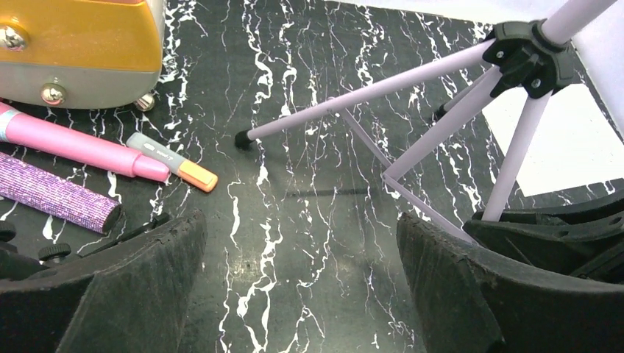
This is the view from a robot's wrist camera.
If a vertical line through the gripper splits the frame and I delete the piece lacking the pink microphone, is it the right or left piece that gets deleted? right
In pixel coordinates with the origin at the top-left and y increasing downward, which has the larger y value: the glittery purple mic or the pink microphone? the glittery purple mic
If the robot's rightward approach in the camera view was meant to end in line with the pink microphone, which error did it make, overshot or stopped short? overshot
